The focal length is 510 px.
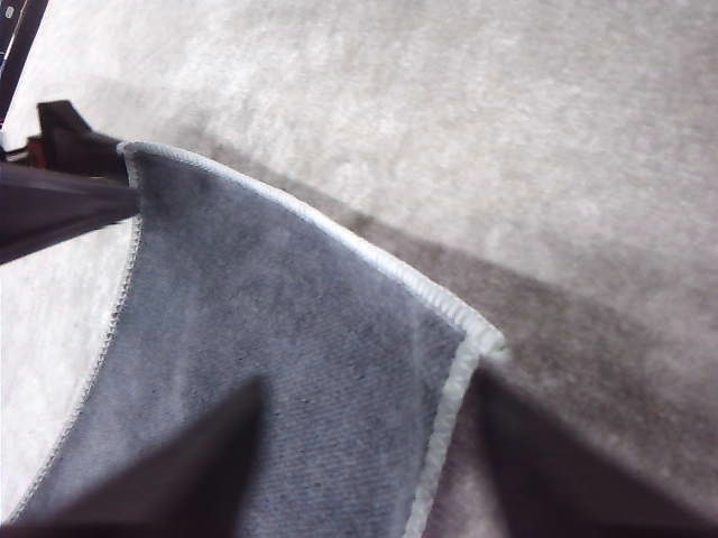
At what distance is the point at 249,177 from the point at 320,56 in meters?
0.058

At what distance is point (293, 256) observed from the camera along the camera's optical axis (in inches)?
7.22

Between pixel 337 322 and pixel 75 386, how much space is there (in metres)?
0.222

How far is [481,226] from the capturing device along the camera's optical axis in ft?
0.466

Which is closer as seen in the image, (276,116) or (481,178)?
(481,178)

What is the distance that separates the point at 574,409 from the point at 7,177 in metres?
0.196

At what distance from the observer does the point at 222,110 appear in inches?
10.15

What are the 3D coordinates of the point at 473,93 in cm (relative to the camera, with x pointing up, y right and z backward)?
(5.3, 3.2, -15.5)

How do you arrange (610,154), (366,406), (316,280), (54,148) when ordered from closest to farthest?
1. (610,154)
2. (366,406)
3. (316,280)
4. (54,148)

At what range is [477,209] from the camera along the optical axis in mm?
145

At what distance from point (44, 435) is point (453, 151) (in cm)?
31.2

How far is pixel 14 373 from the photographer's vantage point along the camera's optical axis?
0.381 meters

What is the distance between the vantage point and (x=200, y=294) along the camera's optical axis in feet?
0.745

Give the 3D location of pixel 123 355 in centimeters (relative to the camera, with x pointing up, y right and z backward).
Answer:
(-4.6, -12.7, -26.5)

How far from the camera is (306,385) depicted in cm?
16.3

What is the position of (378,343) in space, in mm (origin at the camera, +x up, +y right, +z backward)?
(-22, 3, -146)

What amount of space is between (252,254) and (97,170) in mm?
113

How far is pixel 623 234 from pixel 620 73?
0.137ft

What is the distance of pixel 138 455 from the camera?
234 millimetres

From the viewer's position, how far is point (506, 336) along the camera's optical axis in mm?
130

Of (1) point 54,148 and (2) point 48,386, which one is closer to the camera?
(1) point 54,148

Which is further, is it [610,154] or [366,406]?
[366,406]

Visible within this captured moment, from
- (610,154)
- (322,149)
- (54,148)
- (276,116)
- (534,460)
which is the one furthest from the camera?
(54,148)
